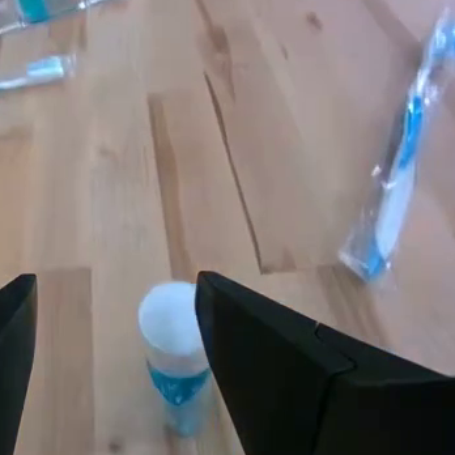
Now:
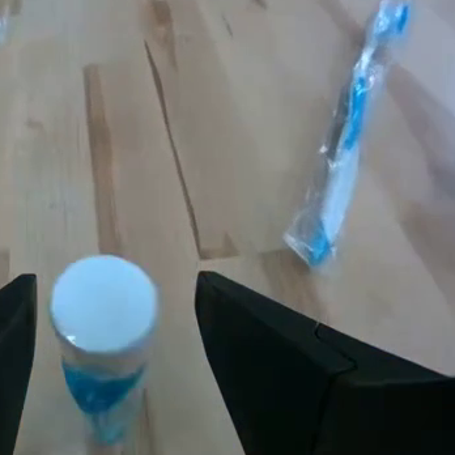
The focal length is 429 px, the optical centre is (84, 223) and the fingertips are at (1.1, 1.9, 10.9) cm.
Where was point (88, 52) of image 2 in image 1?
[152, 83]
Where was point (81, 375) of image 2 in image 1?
[160, 373]
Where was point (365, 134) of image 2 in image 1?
[420, 153]
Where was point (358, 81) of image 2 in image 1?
[413, 103]
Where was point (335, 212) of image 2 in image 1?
[388, 229]
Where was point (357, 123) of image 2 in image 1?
[412, 144]
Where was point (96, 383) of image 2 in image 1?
[171, 380]
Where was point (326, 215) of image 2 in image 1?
[379, 232]
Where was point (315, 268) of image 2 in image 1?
[370, 283]
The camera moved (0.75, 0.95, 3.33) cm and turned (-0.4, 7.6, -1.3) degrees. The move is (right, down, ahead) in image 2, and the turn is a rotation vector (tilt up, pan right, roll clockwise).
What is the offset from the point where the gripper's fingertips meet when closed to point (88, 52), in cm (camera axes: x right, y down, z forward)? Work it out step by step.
Same point in image 1: (152, 83)
Lens distortion: small
With the camera's turn undone = (152, 83) rotated by (0.4, -7.6, 1.3) degrees = (98, 82)
Parallax in y = 82 - 52 = 30 px
Pixels from centre = 82 - 223 = -141 px
Depth = (focal length * move down - pixels from centre * move ahead) / parallax = (429 * 0.95 - (-141) * 3.33) / 30 = (407.55 - (-469.53)) / 30 = 877.08 / 30 = 29.2 cm
Right of the camera = (x - centre x) * depth / focal length = (88 - 84) * 29.2 / 429 = 0.3 cm
Down from the camera = (y - centre y) * depth / focal length = (52 - 223) * 29.2 / 429 = -11.6 cm
From the fingertips = (right, down, depth) - fingertips = (0.3, -11.6, 29.2) - (1.1, 1.9, 10.9) = (-0.8, -13.5, 18.3) cm
Between the fingers? no
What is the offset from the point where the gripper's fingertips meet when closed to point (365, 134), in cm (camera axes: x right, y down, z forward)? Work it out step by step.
Same point in image 1: (420, 153)
Lens distortion: small
With the camera's turn undone = (420, 153) rotated by (0.4, -7.6, 1.3) degrees = (338, 163)
Parallax in y = 163 - 134 = 29 px
Pixels from centre = 163 - 223 = -60 px
Depth = (focal length * move down - pixels from centre * move ahead) / parallax = (429 * 0.95 - (-60) * 3.33) / 29 = (407.55 - (-199.8)) / 29 = 607.35 / 29 = 20.9 cm
Right of the camera ~ 13.9 cm
Down from the camera ~ -4.5 cm
From the fingertips = (right, down, depth) - fingertips = (13.9, -4.5, 20.9) - (1.1, 1.9, 10.9) = (12.8, -6.4, 10.0) cm
Between the fingers? no
